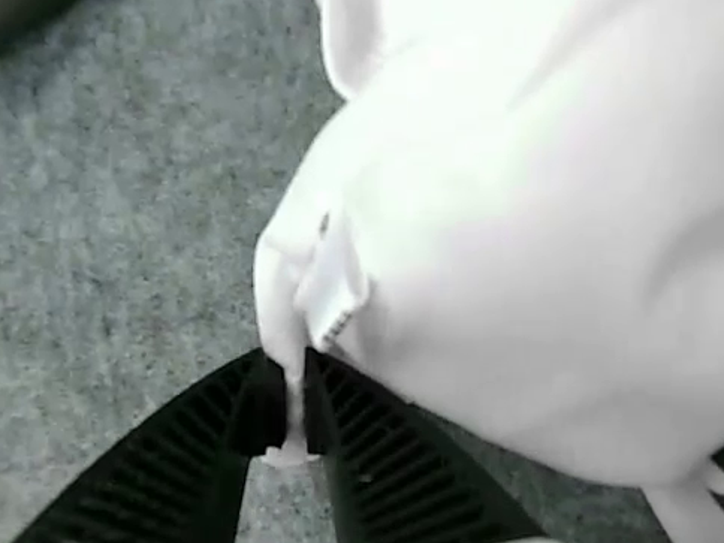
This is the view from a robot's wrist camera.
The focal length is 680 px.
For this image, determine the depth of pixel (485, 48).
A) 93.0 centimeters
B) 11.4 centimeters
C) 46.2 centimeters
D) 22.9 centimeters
B) 11.4 centimeters
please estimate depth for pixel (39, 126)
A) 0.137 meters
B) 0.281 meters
A) 0.137 meters
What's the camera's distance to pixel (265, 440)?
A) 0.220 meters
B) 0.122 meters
B) 0.122 meters
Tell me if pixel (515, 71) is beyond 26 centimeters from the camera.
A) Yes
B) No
B) No
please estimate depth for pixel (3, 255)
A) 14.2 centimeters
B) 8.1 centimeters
A) 14.2 centimeters
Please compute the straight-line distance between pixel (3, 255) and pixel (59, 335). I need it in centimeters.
2.1 centimeters.
